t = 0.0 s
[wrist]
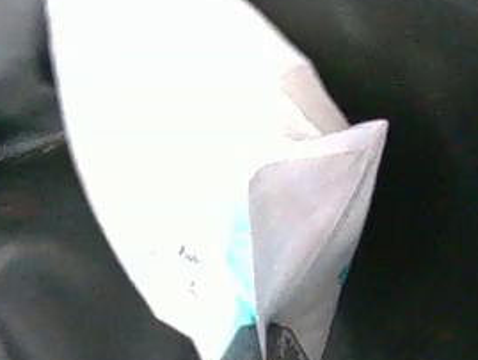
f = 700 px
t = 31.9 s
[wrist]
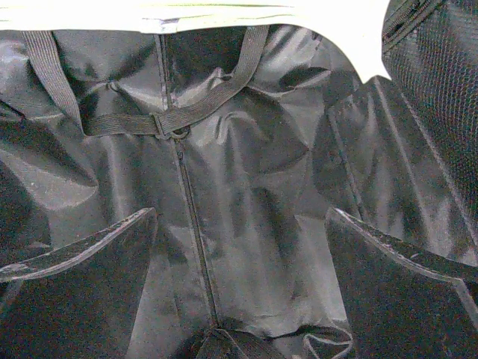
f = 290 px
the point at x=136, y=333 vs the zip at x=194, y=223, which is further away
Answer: zip at x=194, y=223
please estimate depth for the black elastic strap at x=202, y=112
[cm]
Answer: 33.7
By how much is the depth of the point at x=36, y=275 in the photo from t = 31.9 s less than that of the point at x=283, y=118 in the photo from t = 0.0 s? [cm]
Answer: 8.3
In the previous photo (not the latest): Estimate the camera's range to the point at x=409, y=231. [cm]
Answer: 17.6
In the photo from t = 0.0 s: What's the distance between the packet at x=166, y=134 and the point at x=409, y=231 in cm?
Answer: 6.6
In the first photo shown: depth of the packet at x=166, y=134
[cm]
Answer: 17.3
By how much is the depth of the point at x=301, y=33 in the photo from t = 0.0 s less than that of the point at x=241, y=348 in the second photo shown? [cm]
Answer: 8.6
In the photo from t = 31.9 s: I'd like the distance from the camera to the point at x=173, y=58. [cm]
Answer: 30.1
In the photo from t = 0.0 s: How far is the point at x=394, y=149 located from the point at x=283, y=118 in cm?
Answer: 3.4
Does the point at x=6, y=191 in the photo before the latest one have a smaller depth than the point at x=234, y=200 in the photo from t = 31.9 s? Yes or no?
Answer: Yes
